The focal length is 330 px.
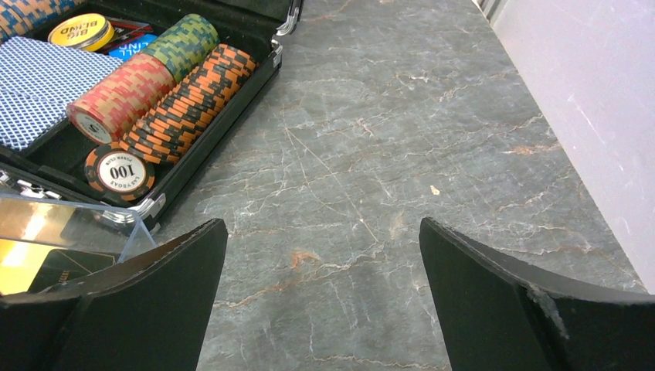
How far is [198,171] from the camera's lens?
254 millimetres

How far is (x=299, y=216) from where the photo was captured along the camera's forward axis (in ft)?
0.798

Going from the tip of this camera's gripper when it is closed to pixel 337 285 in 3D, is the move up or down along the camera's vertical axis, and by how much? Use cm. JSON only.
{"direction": "down", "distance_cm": 4.7}

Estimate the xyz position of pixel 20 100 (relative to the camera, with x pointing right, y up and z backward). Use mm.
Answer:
(-216, 61, -234)

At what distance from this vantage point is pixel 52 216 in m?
0.205

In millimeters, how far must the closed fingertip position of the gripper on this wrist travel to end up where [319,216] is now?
96

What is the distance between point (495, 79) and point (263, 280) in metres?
0.342

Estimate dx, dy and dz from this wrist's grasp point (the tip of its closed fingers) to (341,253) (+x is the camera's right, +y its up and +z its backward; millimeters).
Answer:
(12, -29, -81)

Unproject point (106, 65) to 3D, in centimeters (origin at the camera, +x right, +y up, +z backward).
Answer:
(-18.0, 10.0, -27.1)

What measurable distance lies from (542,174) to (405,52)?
198mm

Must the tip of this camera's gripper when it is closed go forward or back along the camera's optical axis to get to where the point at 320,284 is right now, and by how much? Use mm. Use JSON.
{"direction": "forward", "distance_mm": 67}

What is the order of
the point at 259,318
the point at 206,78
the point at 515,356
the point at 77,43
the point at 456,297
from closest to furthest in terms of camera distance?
1. the point at 515,356
2. the point at 456,297
3. the point at 259,318
4. the point at 206,78
5. the point at 77,43

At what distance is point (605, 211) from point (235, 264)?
327mm

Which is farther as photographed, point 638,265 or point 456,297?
point 638,265

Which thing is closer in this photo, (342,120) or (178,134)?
(178,134)

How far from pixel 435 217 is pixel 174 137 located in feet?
0.654

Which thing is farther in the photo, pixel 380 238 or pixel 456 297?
pixel 380 238

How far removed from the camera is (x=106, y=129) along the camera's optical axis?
223mm

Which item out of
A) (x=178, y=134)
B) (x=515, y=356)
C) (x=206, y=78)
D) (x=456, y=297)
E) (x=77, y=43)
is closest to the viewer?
(x=515, y=356)

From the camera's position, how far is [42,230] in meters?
0.204

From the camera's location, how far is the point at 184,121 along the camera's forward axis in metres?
0.232

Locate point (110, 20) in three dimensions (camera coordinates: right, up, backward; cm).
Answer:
(-20.1, 15.6, -30.9)

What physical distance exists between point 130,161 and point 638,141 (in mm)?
401

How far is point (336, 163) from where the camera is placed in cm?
27.6

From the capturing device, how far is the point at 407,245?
242 mm

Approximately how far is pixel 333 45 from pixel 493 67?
0.192m

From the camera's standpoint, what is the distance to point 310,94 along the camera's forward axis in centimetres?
32.1
